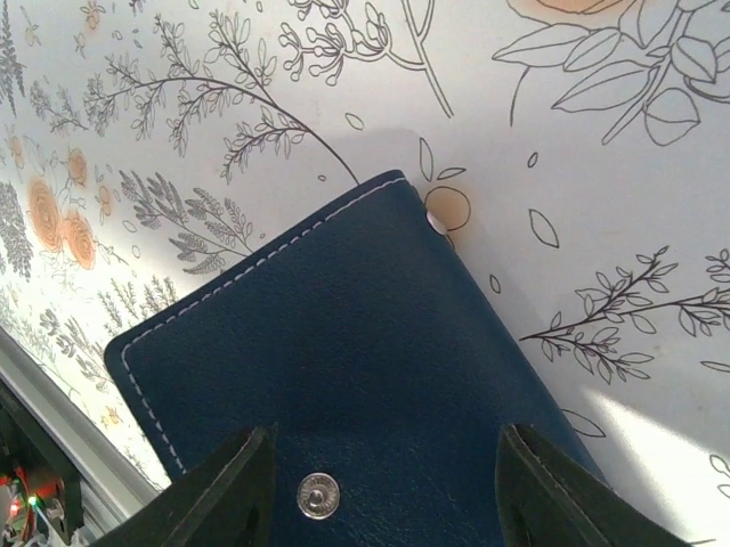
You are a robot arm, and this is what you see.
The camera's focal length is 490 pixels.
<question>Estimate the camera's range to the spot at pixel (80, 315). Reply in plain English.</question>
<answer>In this image, the depth of the spot at pixel (80, 315) is roughly 27.6cm.</answer>
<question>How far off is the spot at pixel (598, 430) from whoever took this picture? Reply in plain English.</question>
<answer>The range from the camera to the spot at pixel (598, 430) is 10.8cm.</answer>
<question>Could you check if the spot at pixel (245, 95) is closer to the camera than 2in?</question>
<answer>No.</answer>
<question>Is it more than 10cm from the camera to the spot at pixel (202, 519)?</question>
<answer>No.</answer>
